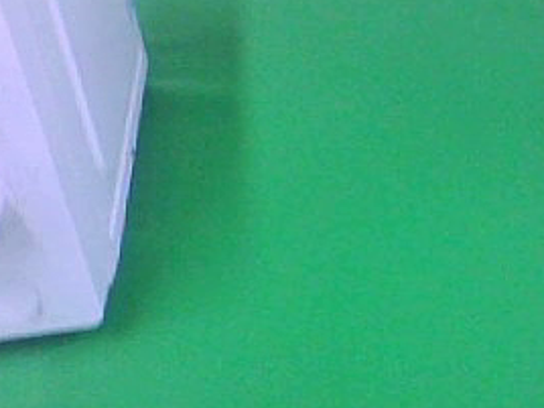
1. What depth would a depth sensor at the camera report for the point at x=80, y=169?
The depth is 53.2 cm.
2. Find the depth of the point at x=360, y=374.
It's 51.7 cm away.
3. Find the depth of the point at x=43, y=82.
It's roughly 48.8 cm from the lens.
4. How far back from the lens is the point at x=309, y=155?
Roughly 66.7 cm.
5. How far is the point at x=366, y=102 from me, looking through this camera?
70.6 cm from the camera.
